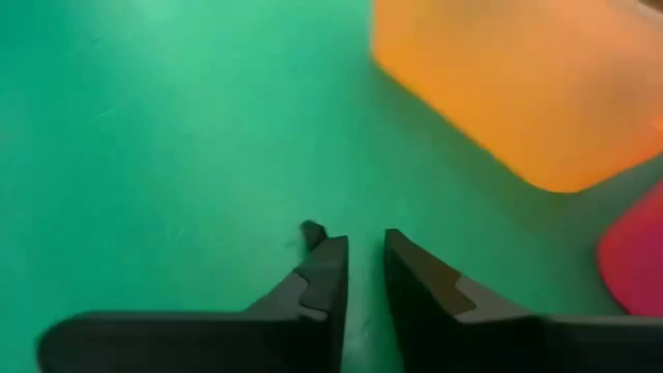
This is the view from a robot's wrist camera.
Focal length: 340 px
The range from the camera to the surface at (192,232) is 4.0 inches.
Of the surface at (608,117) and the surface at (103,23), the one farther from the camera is the surface at (103,23).
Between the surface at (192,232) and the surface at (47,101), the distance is 3.1 inches.
